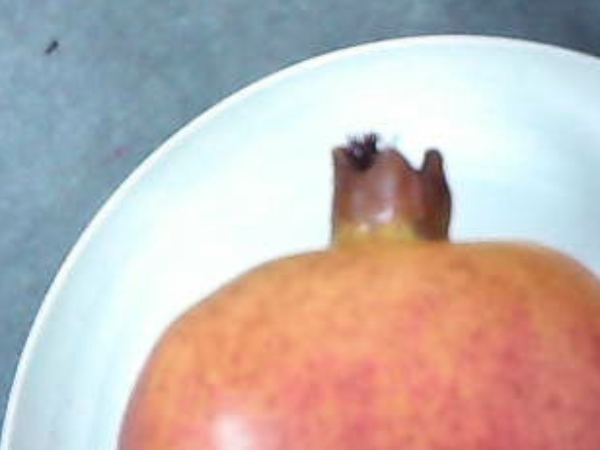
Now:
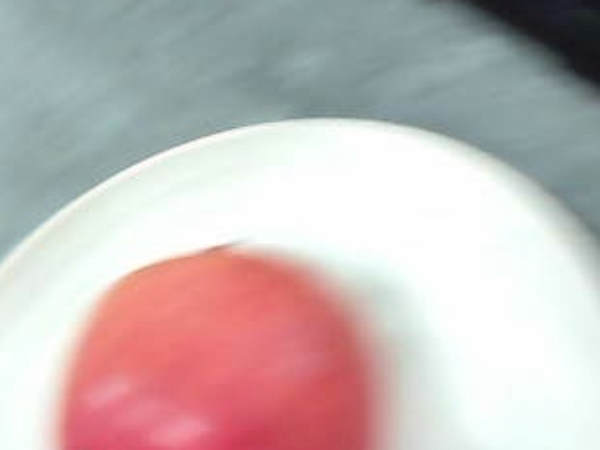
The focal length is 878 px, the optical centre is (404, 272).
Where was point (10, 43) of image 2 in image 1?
out of view
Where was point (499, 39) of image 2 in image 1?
out of view
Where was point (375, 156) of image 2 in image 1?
[557, 89]
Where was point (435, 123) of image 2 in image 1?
out of view
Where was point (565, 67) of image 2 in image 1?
out of view
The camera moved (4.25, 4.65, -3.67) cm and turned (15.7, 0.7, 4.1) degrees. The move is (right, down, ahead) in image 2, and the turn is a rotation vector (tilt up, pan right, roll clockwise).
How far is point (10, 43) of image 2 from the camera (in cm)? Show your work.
Same point in image 1: out of view, so can't triangulate
Depth by eye ≈ 33.5 cm
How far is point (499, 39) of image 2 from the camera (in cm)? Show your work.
Same point in image 1: out of view, so can't triangulate
Depth by eye ≈ 29.3 cm
